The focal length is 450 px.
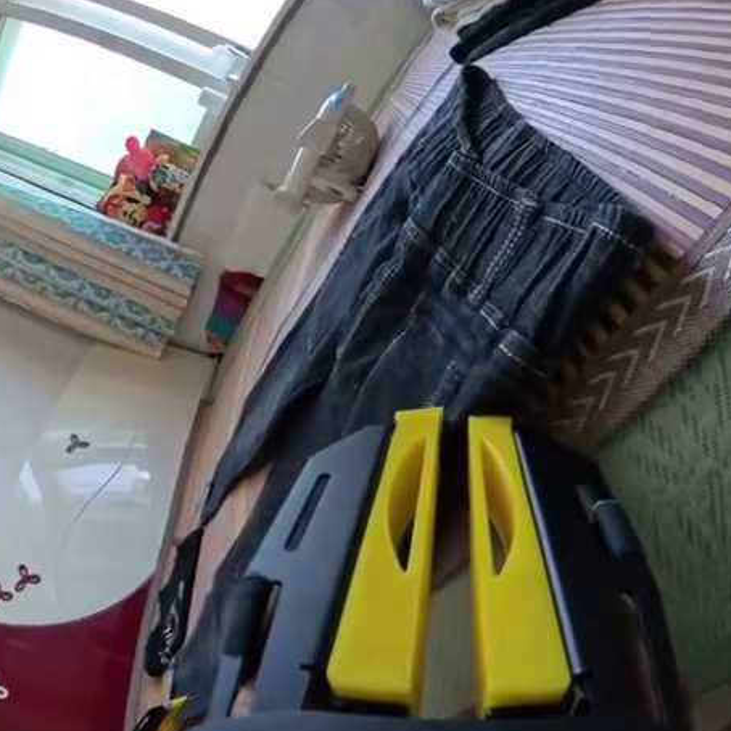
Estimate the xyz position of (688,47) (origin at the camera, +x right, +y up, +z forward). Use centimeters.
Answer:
(17.6, 19.5, 18.4)

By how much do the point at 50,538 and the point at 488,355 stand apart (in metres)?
1.72

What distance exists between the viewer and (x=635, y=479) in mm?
149

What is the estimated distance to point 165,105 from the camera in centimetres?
191.6

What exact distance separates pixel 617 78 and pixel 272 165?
6.071 feet

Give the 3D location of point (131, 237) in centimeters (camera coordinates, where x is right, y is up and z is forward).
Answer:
(-109.5, 60.1, 194.7)

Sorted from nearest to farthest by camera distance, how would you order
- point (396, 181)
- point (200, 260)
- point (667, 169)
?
point (667, 169) → point (396, 181) → point (200, 260)

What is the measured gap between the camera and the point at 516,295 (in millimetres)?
225

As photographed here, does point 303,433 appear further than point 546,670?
Yes

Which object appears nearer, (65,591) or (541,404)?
(541,404)

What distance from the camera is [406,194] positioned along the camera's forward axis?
1.411 ft

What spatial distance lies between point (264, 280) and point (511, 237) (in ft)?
6.40

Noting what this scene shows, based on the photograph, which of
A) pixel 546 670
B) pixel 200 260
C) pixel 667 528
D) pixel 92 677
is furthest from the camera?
pixel 200 260

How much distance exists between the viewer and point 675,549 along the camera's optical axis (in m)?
0.14

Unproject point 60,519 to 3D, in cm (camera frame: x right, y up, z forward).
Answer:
(-112.8, -50.9, 139.2)

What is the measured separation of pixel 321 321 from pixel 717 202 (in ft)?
1.69

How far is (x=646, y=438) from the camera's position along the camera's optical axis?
14.7cm

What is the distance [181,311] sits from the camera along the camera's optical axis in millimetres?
2098

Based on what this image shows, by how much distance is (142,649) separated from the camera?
118.3cm

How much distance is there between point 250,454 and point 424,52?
1191 millimetres

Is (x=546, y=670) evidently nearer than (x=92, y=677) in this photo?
Yes

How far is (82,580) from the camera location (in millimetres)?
1266

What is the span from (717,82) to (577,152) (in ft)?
0.32
